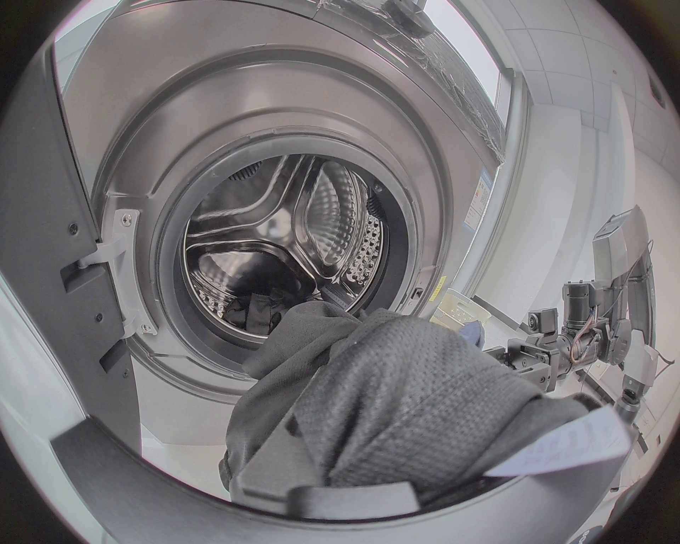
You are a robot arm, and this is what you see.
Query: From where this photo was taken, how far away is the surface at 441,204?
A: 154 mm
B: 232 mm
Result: B
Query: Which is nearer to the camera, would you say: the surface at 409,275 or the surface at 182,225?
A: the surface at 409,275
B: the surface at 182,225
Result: B
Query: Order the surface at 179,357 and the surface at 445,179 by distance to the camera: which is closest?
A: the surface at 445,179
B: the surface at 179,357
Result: B
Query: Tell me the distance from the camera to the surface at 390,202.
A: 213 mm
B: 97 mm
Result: A
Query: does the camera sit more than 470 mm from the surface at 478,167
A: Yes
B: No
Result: B
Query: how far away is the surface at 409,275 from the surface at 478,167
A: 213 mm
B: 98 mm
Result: A
